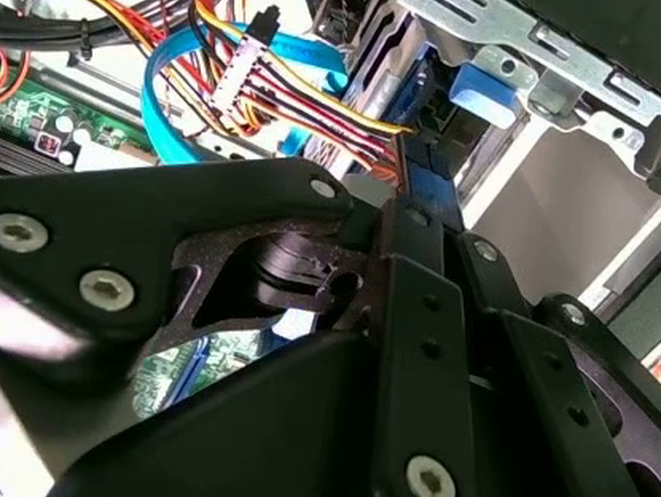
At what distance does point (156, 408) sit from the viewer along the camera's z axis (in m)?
0.42

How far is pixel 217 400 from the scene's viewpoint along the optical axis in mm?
73

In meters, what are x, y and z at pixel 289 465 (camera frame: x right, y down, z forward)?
(-0.004, 0.023, 0.069)

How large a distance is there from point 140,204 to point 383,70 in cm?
11.0

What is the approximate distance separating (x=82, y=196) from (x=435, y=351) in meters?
0.05

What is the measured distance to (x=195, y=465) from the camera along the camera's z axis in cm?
6.5

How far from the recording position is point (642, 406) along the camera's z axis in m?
0.10

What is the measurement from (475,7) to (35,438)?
0.11m

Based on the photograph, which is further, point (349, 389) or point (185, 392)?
point (185, 392)

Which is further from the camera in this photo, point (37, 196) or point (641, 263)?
point (641, 263)

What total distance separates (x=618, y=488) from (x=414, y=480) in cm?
2.8

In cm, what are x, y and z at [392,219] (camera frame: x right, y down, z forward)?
(1.2, -0.6, 12.3)

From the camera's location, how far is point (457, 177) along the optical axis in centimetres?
17.5

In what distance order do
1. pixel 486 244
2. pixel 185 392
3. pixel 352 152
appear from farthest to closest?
pixel 185 392 > pixel 352 152 > pixel 486 244

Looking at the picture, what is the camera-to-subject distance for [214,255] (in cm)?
9.8

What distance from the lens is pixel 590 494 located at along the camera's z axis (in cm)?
7.1

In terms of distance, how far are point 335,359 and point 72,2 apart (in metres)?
0.27

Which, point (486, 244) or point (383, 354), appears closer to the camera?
point (383, 354)

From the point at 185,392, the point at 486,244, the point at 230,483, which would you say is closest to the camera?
the point at 230,483

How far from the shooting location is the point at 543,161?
0.27 metres

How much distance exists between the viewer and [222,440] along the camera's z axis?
0.07m

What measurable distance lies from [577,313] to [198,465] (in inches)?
3.36

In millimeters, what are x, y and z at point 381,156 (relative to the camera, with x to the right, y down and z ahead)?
(13, -24, 162)
